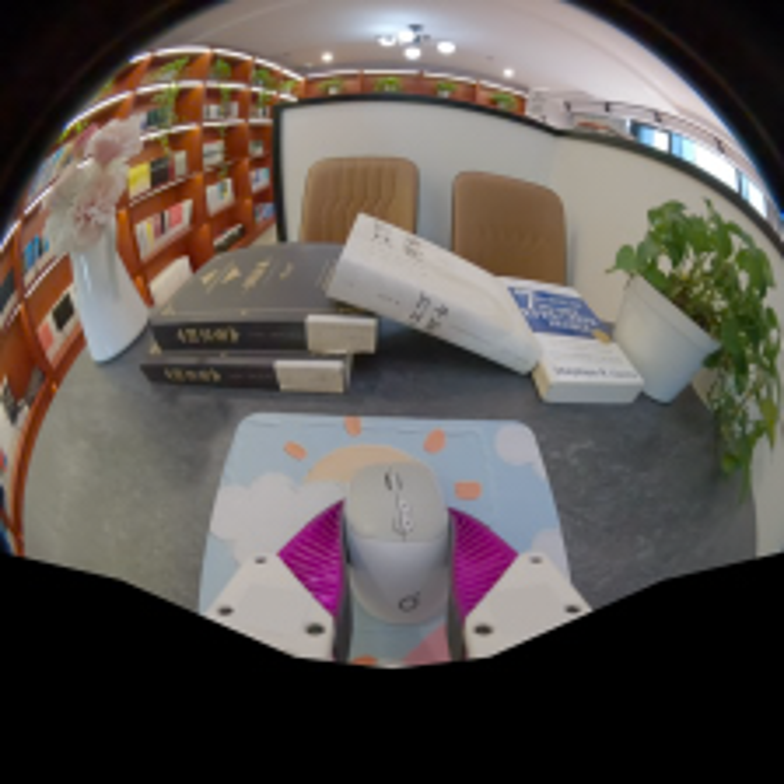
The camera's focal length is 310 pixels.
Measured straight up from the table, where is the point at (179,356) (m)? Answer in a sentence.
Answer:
Relative to the table, the height of the point at (179,356) is 0.033 m.
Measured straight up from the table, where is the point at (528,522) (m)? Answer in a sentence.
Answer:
Measured up from the table, the point at (528,522) is at 0.000 m.
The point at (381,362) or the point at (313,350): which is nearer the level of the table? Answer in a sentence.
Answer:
The one that's lower is the point at (381,362).
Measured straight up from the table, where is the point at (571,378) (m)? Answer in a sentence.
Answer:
Measured up from the table, the point at (571,378) is at 0.029 m.
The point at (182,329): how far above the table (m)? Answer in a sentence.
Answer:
Relative to the table, the height of the point at (182,329) is 0.058 m.
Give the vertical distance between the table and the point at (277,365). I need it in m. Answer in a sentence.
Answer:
Measured up from the table, the point at (277,365) is at 0.030 m.
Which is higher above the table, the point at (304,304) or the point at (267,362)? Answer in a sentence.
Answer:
The one that's higher is the point at (304,304).
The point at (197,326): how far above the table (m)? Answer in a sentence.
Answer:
Measured up from the table, the point at (197,326) is at 0.061 m.
